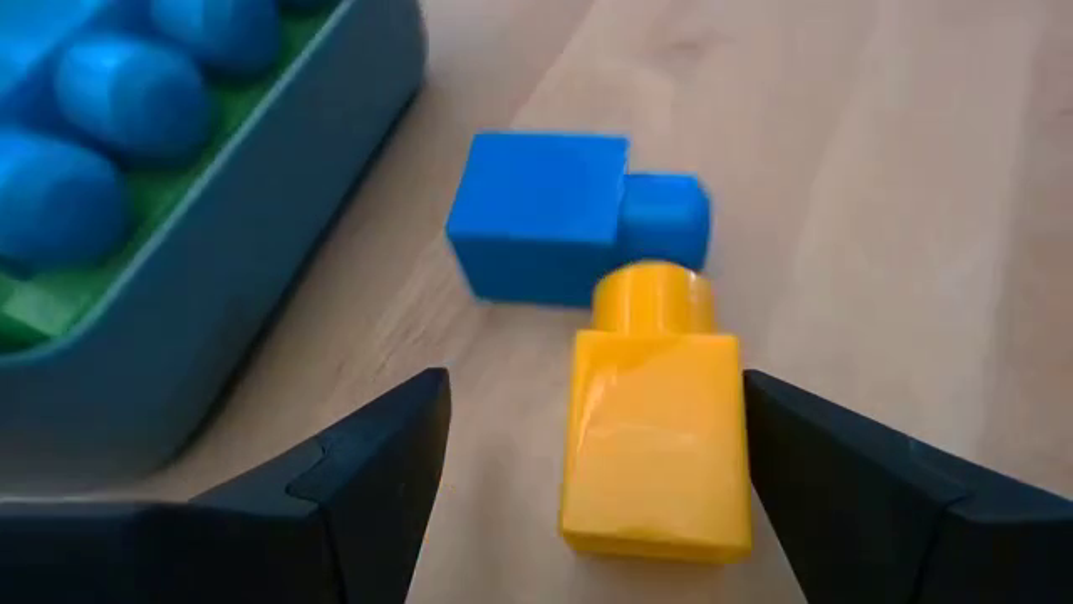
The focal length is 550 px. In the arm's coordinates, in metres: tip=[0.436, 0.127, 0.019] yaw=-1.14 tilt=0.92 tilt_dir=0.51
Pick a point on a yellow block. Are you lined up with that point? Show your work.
Yellow block: pixel (654, 437)
Spot straight below the gripper: (591, 402)
Gap right in the image ≈ 0.010 m
Gap up in the image ≈ -0.011 m
Image right, in the arm's axes = (cos(yaw), sin(yaw)) = (cos(-1.14), sin(-1.14)) = (0.418, -0.909)
Image up, in the arm's axes = (-sin(yaw), cos(yaw)) = (0.909, 0.418)
Move = gap right · image right + gap up · image up = 0.010 · (0.418, -0.909) + (-0.011) · (0.909, 0.418) = (-0.006, -0.014) m
New position = tip + move = (0.436, 0.127) + (-0.006, -0.014) = (0.430, 0.113) m
Distance to move = √((-0.006)² + (-0.014)²) = 0.015 m
Lined up (within 0.02 m)? 0.015 < 0.02, so yes
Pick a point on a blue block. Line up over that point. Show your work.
Blue block: pixel (540, 218)
Spot straight below the gripper: (591, 402)
Gap right in the image ≈ -0.010 m
Gap up in the image ≈ 0.039 m
Image right, in the arm's axes = (cos(yaw), sin(yaw)) = (cos(-1.14), sin(-1.14)) = (0.418, -0.909)
Image up, in the arm's axes = (-sin(yaw), cos(yaw)) = (0.909, 0.418)
Move = gap right · image right + gap up · image up = -0.010 · (0.418, -0.909) + 0.039 · (0.909, 0.418) = (0.031, 0.025) m
New position = tip + move = (0.436, 0.127) + (0.031, 0.025) = (0.467, 0.152) m
Distance to move = √(0.031² + 0.025²) = 0.040 m
Lined up before the move (within 0.02 m)? 0.040 ≥ 0.02, so no
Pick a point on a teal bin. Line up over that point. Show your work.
Teal bin: pixel (252, 218)
Spot straight below the gripper: (591, 402)
Gap right in the image ≈ -0.077 m
Gap up in the image ≈ 0.042 m
Image right, in the arm's axes = (cos(yaw), sin(yaw)) = (cos(-1.14), sin(-1.14)) = (0.418, -0.909)
Image up, in the arm's axes = (-sin(yaw), cos(yaw)) = (0.909, 0.418)
Move = gap right · image right + gap up · image up = -0.077 · (0.418, -0.909) + 0.042 · (0.909, 0.418) = (0.006, 0.088) m
New position = tip + move = (0.436, 0.127) + (0.006, 0.088) = (0.442, 0.215) m
Distance to move = √(0.006² + 0.088²) = 0.088 m
Lined up before the move (within 0.02 m)? 0.088 ≥ 0.02, so no
